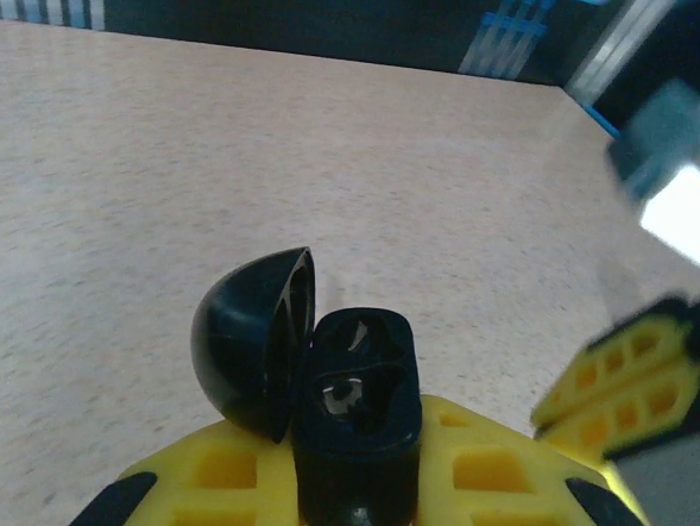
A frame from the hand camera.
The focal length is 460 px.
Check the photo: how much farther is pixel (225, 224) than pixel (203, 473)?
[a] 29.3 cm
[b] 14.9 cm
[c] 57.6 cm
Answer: [a]
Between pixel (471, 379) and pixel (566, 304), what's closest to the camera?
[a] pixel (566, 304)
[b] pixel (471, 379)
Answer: [b]
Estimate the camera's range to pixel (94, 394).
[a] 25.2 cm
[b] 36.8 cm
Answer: [a]
